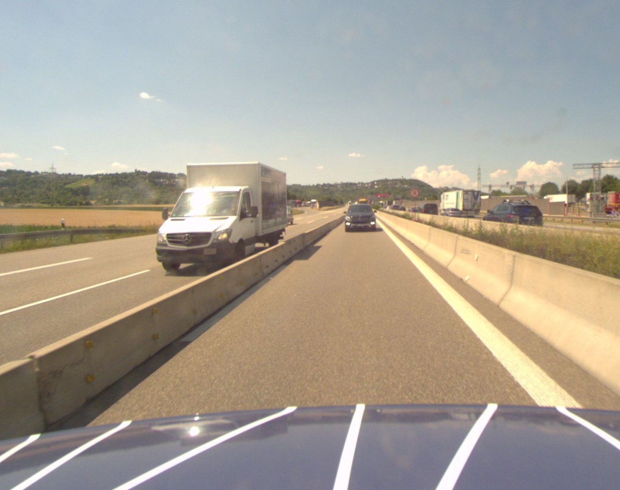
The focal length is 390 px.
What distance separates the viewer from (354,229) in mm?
26498

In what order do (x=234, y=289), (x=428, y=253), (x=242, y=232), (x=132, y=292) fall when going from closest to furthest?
(x=234, y=289) → (x=132, y=292) → (x=242, y=232) → (x=428, y=253)

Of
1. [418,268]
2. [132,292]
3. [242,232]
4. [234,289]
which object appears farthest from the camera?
[242,232]

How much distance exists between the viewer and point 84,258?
1577cm

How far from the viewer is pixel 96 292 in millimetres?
9163

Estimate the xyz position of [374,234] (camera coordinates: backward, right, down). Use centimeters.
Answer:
(-2181, 383, -61)

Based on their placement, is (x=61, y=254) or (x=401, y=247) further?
(x=61, y=254)

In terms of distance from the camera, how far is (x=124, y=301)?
8.10 metres

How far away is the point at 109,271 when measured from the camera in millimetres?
12189

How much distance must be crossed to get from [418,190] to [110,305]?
27.0 meters

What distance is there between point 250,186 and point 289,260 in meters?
2.54

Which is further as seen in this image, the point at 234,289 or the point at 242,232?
the point at 242,232

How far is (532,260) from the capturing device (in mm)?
5868

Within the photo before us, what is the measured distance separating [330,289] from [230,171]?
5.83 meters

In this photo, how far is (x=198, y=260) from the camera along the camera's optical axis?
390 inches

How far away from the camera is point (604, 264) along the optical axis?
17.4 ft

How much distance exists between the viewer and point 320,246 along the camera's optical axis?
649 inches

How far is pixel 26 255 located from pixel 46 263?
4.14 metres

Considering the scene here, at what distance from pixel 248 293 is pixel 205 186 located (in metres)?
5.53

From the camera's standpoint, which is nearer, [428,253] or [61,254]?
[428,253]

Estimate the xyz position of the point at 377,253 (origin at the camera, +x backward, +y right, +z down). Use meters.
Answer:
(-13.32, 2.43, 0.29)

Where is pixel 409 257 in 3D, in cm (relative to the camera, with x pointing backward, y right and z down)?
(-1209, 321, 39)

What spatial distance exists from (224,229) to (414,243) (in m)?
7.64
